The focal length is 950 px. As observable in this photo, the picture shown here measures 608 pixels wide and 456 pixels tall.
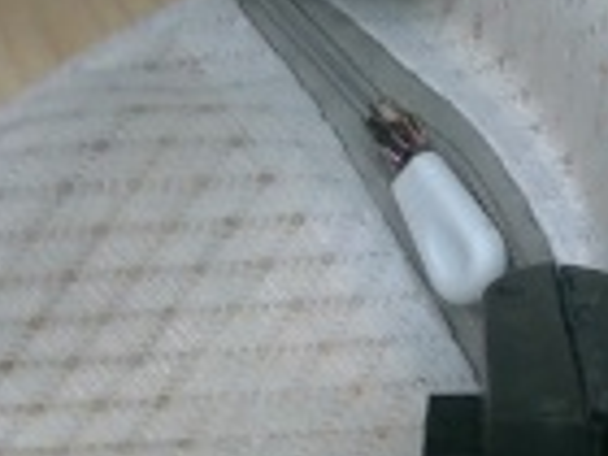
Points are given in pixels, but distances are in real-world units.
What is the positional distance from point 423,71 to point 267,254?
0.032 metres

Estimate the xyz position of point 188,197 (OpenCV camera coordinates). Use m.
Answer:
(-0.014, -0.004, 0.129)

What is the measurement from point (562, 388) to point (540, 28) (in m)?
0.063

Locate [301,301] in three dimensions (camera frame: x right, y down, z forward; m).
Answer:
(0.000, 0.009, 0.120)

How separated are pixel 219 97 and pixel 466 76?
0.110 feet

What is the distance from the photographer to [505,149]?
0.120 meters

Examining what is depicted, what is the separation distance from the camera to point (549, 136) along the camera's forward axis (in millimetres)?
119

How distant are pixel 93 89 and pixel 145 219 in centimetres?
2.3

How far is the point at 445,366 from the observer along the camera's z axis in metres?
0.112

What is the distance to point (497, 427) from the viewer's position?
68mm

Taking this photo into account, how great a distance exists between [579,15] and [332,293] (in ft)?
0.155

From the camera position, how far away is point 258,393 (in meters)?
0.117

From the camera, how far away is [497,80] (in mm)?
123

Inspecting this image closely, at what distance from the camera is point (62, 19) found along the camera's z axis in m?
0.147

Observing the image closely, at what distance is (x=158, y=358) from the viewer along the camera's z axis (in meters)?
0.122

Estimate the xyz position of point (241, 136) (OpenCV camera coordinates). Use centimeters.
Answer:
(-0.8, -1.2, 13.0)

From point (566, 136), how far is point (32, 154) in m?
0.073

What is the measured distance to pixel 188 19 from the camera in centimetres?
13.9
